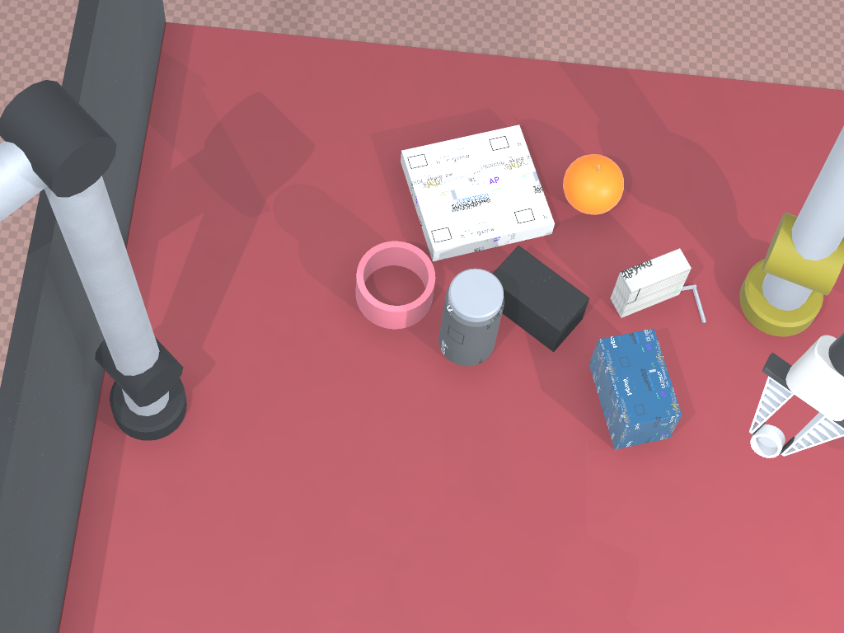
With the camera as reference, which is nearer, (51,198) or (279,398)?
(51,198)

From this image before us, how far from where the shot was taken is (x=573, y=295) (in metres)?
1.923

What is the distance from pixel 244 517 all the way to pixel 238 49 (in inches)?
24.43

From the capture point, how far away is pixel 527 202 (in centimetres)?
200.8

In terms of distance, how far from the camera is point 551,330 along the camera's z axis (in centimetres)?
191.7

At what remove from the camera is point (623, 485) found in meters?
1.893

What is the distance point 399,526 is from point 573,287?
0.342m

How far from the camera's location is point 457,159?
202.8 centimetres

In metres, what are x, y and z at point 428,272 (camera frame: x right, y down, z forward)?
(0.007, -0.051, 1.939)

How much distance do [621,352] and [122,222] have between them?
0.603 metres

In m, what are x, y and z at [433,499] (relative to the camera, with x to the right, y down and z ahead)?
(0.013, 0.206, 1.874)

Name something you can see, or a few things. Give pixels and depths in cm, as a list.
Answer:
- hex key [696, 299]: 199.4 cm

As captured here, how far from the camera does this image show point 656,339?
74.45 inches

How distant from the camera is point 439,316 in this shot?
1.969m

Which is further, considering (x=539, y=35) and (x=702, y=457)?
(x=539, y=35)

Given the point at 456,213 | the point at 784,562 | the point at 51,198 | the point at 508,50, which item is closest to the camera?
the point at 51,198

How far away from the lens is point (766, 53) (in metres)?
3.111

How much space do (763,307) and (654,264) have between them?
14.5 cm
